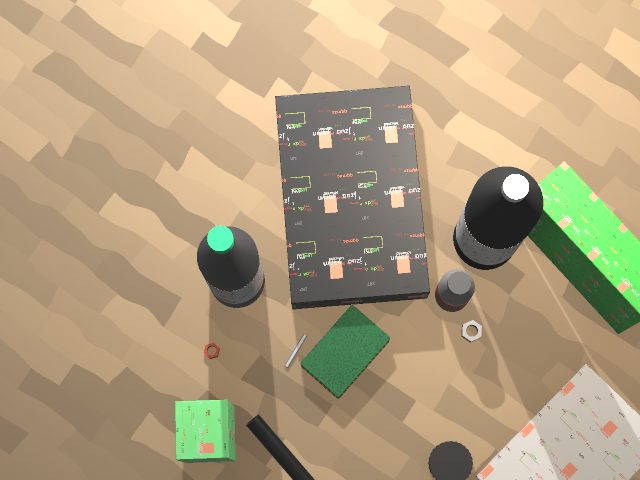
Q: What's the camera depth reading for the bottle at <231, 266>, in meters?
A: 1.6
Q: From this vantage point, how far off is the surface at <360, 189>, in meters?
A: 1.8
Q: what's the real distance the box at <205, 431> to the bottle at <231, 266>
I need it in meters.
A: 0.2
Q: how far away is the surface at <360, 189> from the surface at <145, 63>
I need it in meters.
A: 0.4
